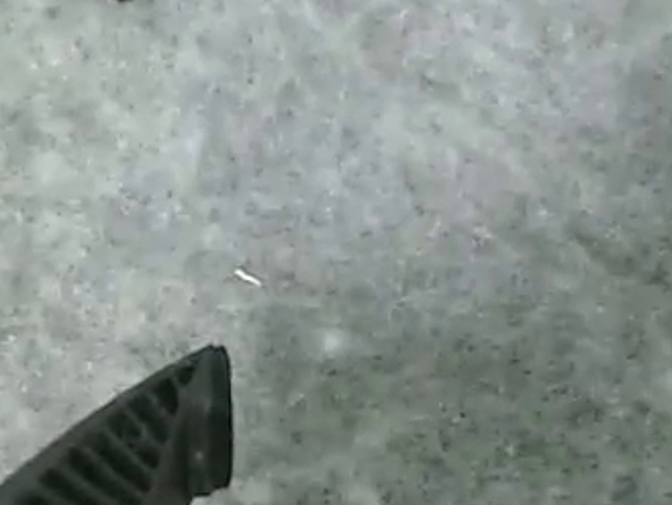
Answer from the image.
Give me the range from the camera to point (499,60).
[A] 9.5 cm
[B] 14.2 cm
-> [B] 14.2 cm
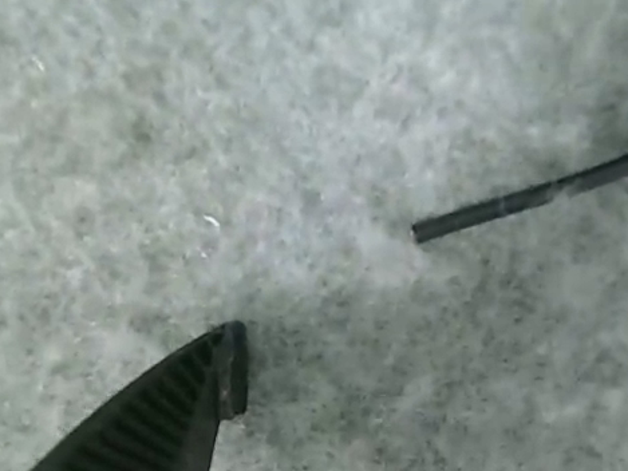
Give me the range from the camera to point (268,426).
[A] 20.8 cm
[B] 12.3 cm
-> [B] 12.3 cm
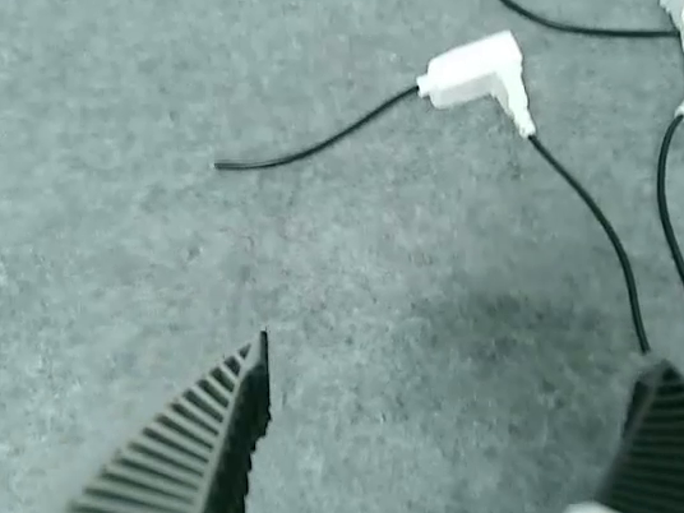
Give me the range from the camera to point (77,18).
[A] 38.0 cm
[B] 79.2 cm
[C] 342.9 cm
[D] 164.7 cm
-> [A] 38.0 cm
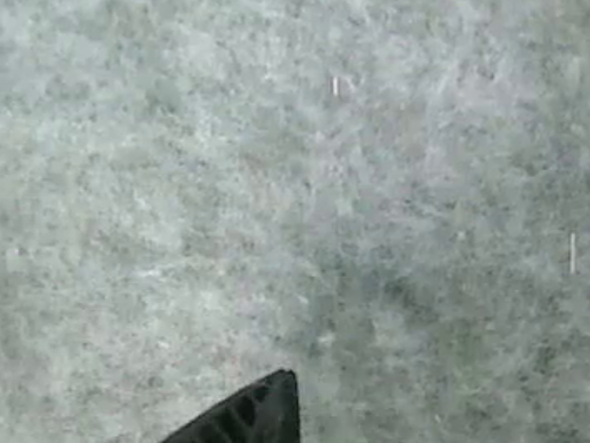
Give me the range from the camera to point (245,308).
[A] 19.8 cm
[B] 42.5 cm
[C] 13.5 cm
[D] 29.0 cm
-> [C] 13.5 cm
